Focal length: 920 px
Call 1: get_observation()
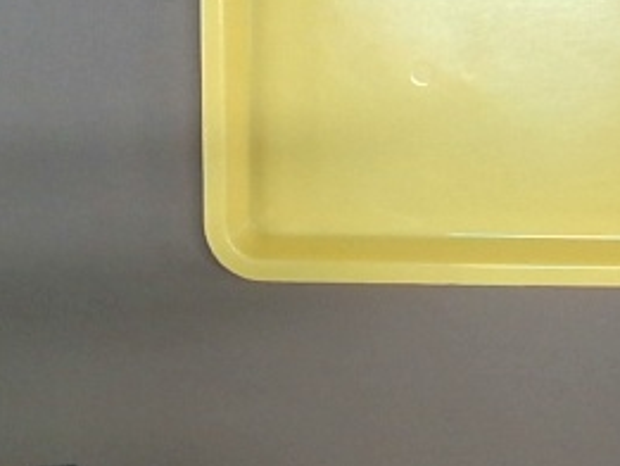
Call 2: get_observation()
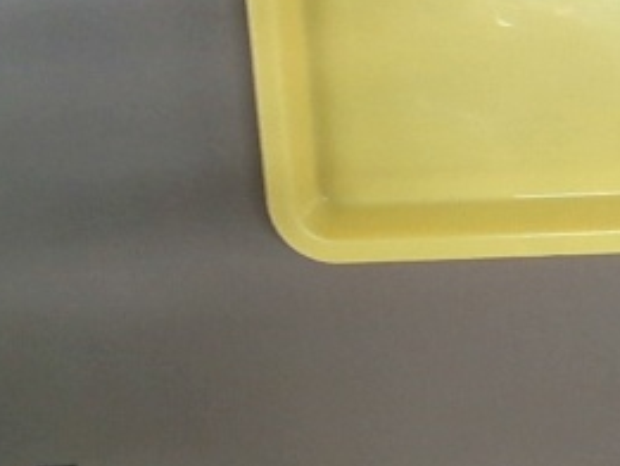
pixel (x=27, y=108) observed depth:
541 mm
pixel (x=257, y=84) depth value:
493 mm
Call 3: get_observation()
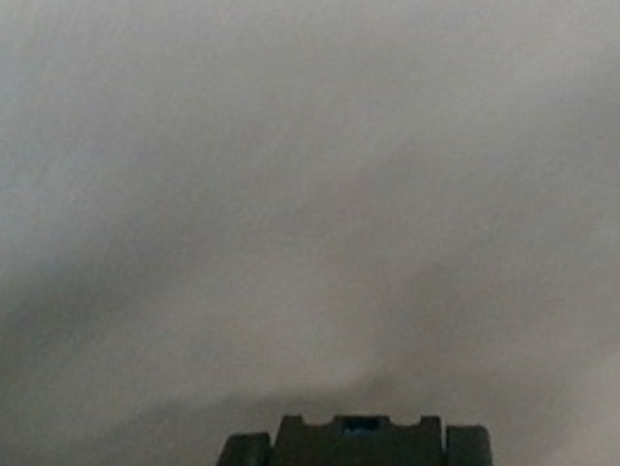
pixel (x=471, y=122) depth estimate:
183 mm
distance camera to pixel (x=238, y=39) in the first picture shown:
583 mm
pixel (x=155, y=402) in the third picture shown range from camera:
206 mm
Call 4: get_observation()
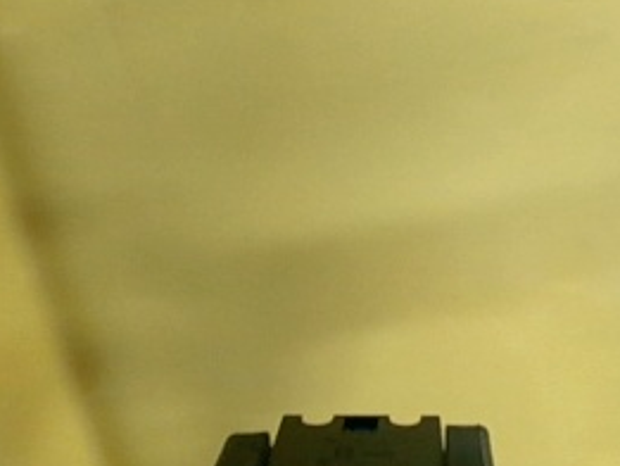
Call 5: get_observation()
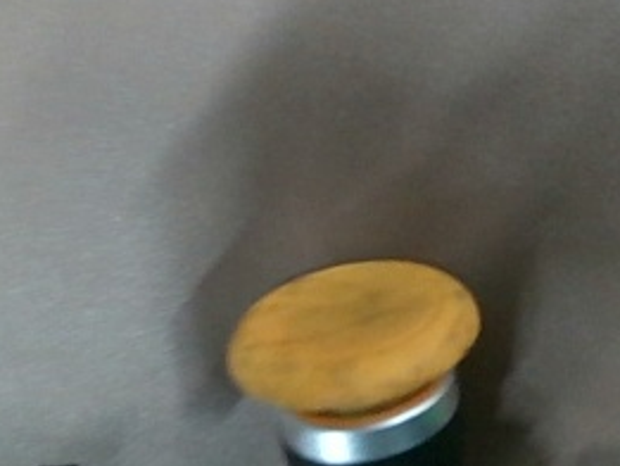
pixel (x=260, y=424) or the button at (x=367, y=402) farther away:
pixel (x=260, y=424)
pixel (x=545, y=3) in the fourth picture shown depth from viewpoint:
212 mm
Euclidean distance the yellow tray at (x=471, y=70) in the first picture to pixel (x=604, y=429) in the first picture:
262 mm
